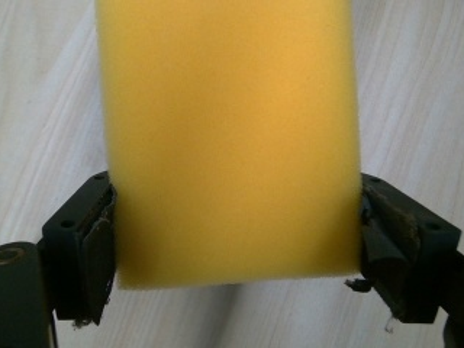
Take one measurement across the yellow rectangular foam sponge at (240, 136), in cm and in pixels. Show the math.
True size ≈ 7.0 cm
Edges: (107, 145), (356, 130)
Apparent size = √((356 - 107)² + (145 - 130)²) = 249 px
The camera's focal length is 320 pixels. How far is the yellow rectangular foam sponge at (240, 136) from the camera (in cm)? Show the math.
Depth = focal length · true size / apparent size = 320 · 7.0 / 249 = 9.0 cm
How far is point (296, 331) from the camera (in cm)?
15.3
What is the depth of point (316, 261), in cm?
8.3
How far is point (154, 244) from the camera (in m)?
0.085
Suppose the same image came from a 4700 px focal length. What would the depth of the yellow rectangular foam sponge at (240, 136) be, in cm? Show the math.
Depth = focal length · true size / apparent size = 4700 · 7.0 / 249 = 132.1 cm
